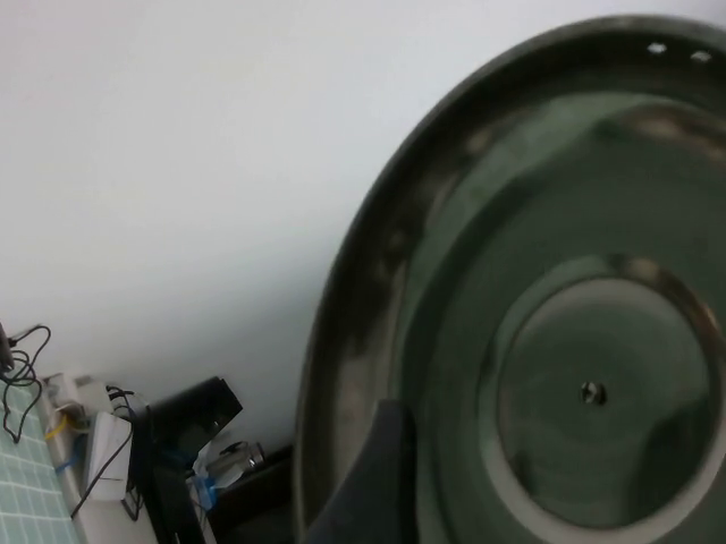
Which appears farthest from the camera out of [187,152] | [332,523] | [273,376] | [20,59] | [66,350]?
[273,376]

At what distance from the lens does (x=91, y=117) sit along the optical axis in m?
0.642

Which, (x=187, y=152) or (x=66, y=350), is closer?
(x=187, y=152)

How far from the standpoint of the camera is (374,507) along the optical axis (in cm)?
7.8

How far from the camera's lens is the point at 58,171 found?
0.686 meters

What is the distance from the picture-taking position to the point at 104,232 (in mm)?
810

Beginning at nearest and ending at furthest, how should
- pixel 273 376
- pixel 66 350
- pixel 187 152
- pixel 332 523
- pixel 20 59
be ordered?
pixel 332 523
pixel 20 59
pixel 187 152
pixel 66 350
pixel 273 376

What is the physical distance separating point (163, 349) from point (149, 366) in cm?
6.2

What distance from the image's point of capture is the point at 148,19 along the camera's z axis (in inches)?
22.56

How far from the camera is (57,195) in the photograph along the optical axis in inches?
28.18

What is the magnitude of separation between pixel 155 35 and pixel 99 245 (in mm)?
323

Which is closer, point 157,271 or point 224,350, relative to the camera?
point 157,271

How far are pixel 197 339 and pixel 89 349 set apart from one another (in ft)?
0.631

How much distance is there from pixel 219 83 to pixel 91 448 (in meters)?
0.679

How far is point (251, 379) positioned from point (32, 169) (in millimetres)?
889

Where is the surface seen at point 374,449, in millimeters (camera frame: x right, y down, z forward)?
(2, 23, 92)

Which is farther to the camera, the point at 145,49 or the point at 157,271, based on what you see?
the point at 157,271

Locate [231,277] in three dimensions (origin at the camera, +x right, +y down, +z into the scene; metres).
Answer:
(-0.194, -0.007, 1.045)

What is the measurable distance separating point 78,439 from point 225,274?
14.68 inches

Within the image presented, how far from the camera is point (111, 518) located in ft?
3.780

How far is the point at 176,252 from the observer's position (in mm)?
912

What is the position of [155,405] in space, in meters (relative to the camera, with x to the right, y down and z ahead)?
(-0.410, 0.250, 1.390)

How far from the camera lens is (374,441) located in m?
0.095
